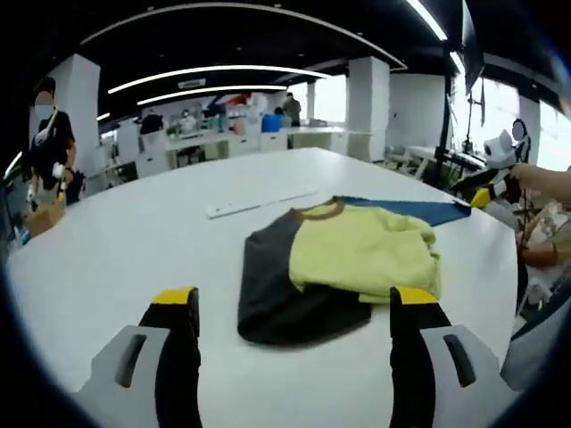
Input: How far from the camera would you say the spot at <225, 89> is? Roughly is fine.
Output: 4938 millimetres
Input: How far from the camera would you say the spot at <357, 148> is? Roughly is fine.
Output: 3719 millimetres
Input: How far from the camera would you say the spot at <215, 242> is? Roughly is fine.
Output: 322 millimetres
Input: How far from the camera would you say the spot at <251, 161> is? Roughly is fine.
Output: 853 millimetres
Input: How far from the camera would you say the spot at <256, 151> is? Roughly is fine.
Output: 2263 millimetres
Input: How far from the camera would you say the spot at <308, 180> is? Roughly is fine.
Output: 612 millimetres
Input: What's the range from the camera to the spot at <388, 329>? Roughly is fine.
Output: 171 millimetres
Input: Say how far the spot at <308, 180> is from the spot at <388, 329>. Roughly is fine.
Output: 506 millimetres
